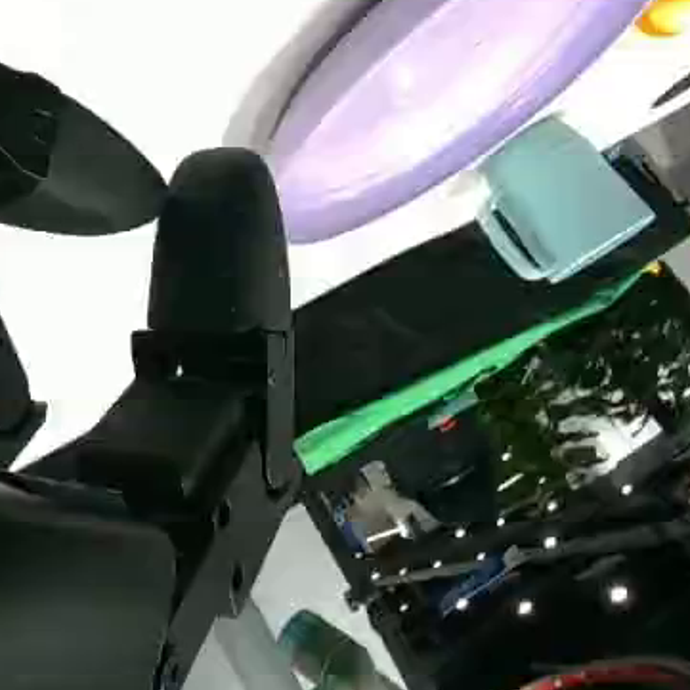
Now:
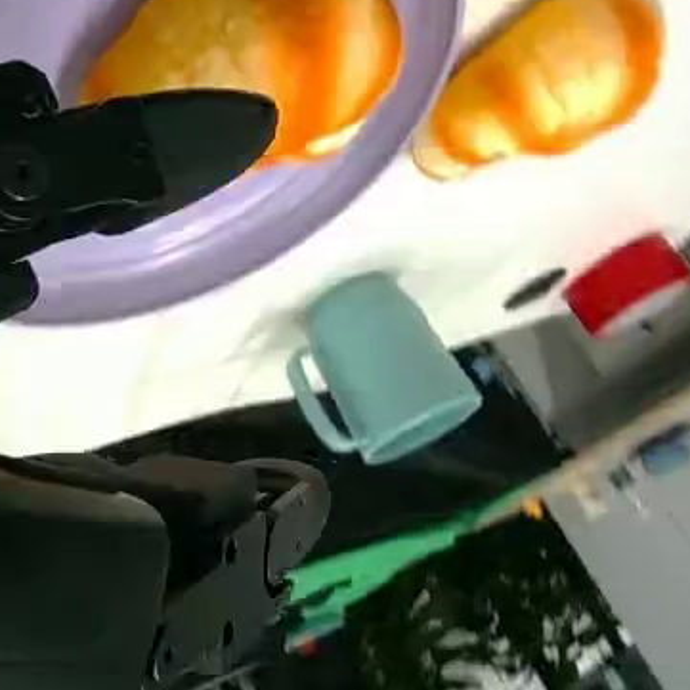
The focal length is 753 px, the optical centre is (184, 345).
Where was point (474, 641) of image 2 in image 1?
[588, 395]
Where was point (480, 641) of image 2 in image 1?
[594, 394]
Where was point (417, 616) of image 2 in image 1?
[530, 381]
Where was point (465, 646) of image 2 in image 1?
[579, 401]
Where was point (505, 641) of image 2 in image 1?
[619, 390]
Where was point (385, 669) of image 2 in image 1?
[502, 432]
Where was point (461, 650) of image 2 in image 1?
[576, 405]
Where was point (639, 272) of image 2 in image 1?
out of view
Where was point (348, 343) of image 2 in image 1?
[532, 186]
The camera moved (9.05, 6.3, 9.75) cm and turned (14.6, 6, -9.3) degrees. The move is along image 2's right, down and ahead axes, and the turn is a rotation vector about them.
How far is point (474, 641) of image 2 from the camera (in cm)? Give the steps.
Match in image 1: (588, 395)
Lens distortion: small
With the camera's turn undone = (588, 395) rotated by (-14.6, -6, 9.3) degrees = (483, 648)
Parallax in x = 483 - 474 = 9 px, too small to triangulate
Depth by eye ≈ 401.5 cm
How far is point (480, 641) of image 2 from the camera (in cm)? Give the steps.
Match in image 1: (594, 394)
Lens distortion: small
With the camera's turn undone = (594, 394) rotated by (-14.6, -6, 9.3) degrees = (489, 648)
Parallax in x = 489 - 480 = 9 px, too small to triangulate
Depth by eye ≈ 401.4 cm
